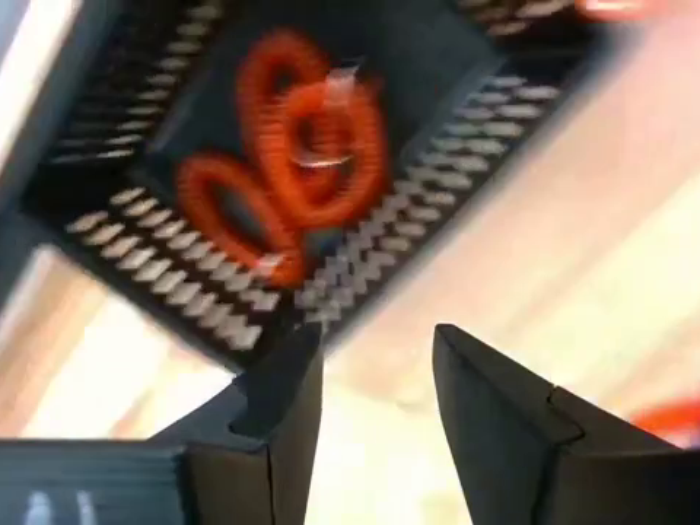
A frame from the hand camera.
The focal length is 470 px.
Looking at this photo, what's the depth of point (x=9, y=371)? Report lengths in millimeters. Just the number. 232
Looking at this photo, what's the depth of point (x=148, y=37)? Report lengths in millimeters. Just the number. 140
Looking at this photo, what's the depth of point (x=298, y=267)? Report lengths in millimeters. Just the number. 189
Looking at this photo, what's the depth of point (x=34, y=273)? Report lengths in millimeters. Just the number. 210
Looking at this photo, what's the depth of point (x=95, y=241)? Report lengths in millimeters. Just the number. 157
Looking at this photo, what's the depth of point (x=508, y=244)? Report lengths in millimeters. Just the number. 194
